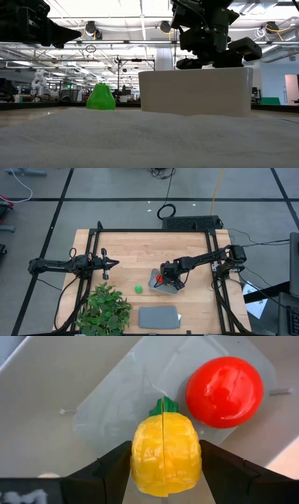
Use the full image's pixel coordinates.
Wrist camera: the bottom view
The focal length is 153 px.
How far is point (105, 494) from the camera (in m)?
0.060
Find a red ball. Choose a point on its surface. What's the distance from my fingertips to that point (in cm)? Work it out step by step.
Where the fingertips would meet: at (165, 446), depth ≈ 10.9 cm
Red ball: at (224, 391), depth ≈ 10.0 cm
Ahead = object depth − fingertip depth = 10.0 − 10.9 = -0.9 cm
Right of the fingertips ≈ 3.8 cm
Down from the fingertips ≈ -3.8 cm
Distance = √(ahead² + right² + down²) = √((-0.9)² + 3.8² + (-3.8)²) = 5.4 cm
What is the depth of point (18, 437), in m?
0.150
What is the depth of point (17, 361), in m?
0.129
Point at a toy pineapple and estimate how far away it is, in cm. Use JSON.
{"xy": [164, 452], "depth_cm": 8.6}
